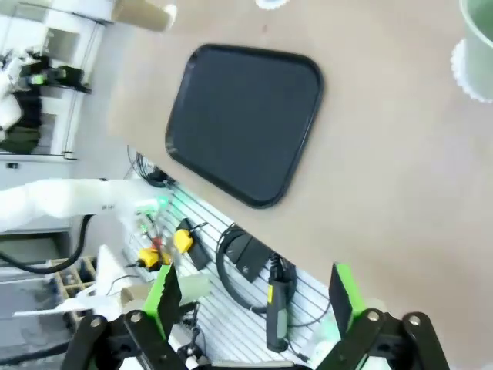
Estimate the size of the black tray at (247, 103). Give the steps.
Real span ≈ 26.2 cm
Opposite edges: (218, 187), (264, 50)
Apparent span = √((264 − 218)² + (187 − 50)²) = 145 px
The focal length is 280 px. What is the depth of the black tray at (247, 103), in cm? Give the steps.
Distance = focal length × real span / apparent span = 280 × 26.2 / 145 = 50.6 cm
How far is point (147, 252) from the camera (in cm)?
84.1
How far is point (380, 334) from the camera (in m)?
0.09
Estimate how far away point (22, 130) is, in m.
2.63
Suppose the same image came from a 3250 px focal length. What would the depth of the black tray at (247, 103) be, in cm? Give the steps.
Distance = focal length × real span / apparent span = 3250 × 26.2 / 145 = 587.2 cm
